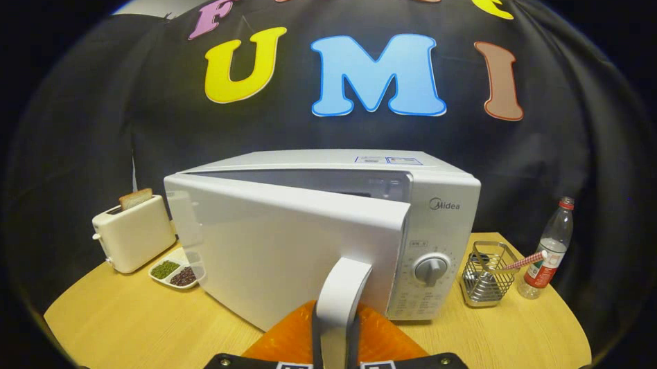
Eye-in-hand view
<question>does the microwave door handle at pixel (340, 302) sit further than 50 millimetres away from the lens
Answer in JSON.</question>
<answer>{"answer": true}</answer>
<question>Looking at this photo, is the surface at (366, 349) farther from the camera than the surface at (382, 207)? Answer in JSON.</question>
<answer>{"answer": false}</answer>
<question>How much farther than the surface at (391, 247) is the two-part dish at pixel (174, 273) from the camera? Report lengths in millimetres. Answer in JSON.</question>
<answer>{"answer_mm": 260}</answer>
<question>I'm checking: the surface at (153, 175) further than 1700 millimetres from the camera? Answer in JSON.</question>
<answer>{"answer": false}</answer>
